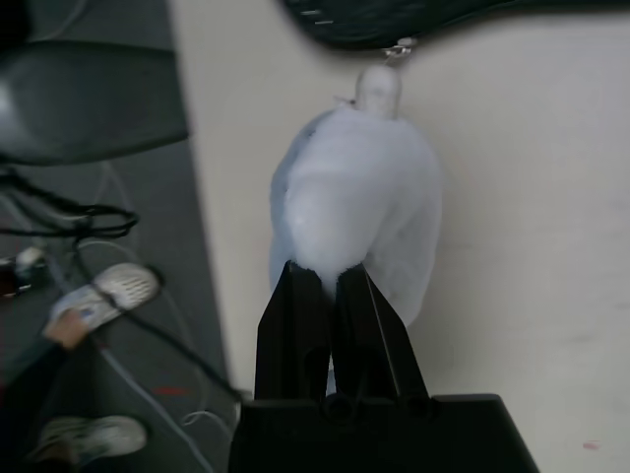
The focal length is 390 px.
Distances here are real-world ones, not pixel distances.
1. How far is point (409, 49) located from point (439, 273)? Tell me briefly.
Close to 126 millimeters.
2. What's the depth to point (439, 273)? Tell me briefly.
233 millimeters or so.
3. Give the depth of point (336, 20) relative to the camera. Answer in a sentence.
Point (336, 20) sits about 191 millimeters away.
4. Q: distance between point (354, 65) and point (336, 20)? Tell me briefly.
27 millimeters
